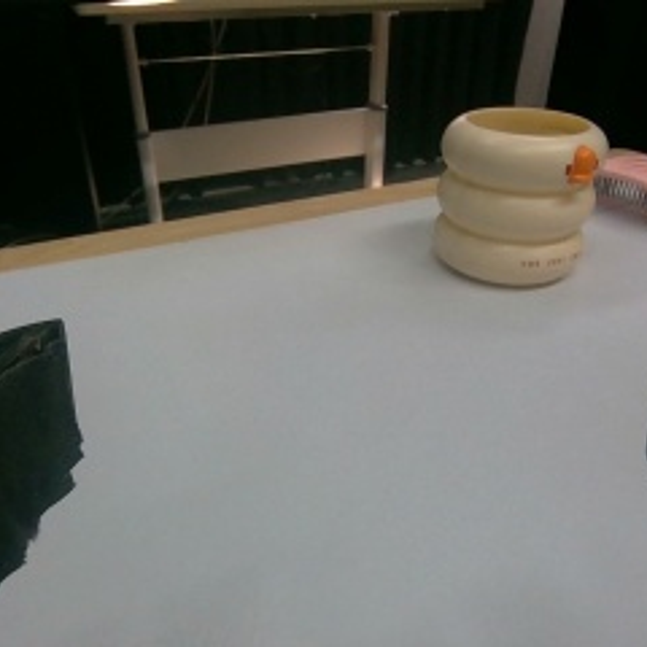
**How wide is the cup where the fingers would close on it (mm)?**
96 mm

